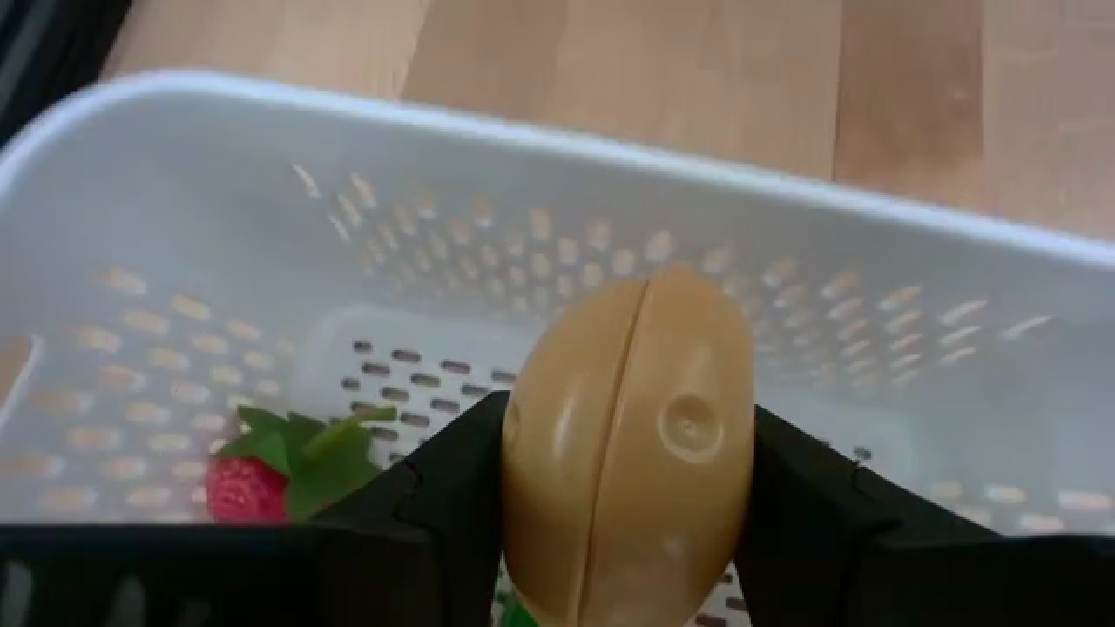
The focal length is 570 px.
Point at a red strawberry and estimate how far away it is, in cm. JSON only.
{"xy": [246, 486], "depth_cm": 12.3}
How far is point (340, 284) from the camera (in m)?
0.147
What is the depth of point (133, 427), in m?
0.109
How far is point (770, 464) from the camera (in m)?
0.077
